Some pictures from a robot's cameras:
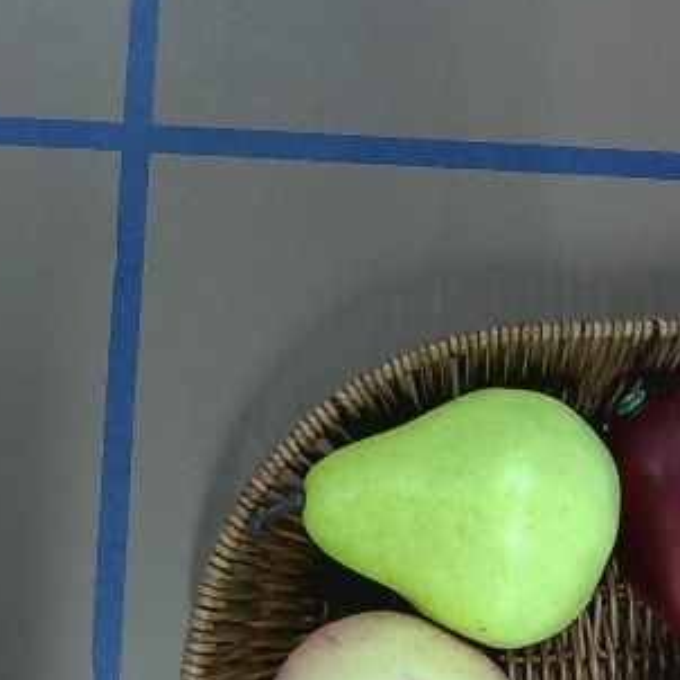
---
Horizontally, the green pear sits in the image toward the right.
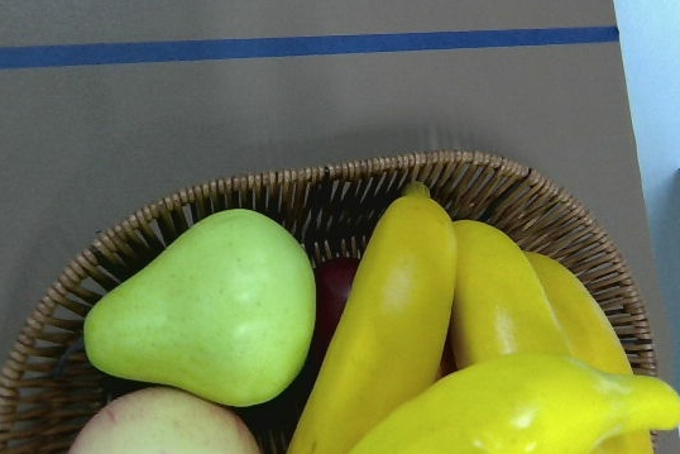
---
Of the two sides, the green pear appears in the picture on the left.
